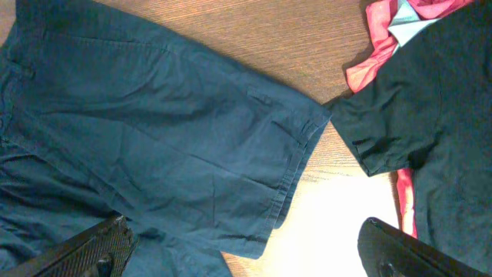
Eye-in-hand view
Compute the x-y correction (gripper frame, no approach) needed to point the gripper at the red garment at column 384, row 46. In centimetres, please. A rough figure will do. Say it as you would aloud. -> nineteen centimetres right, then four centimetres up
how far is the red garment at column 384, row 46 in front of gripper along the direction its pointing
In centimetres, please. A rough figure will do. Say it as you would aloud. -> twenty-nine centimetres
Which way should I jog the tool to line it up with the black shirt at column 430, row 115, left or right? -> right
find the forward offset of the black shirt at column 430, row 115 from the fingertips along the approach axis
In centimetres, please. A rough figure will do. Say it as you would aloud. -> twenty-five centimetres
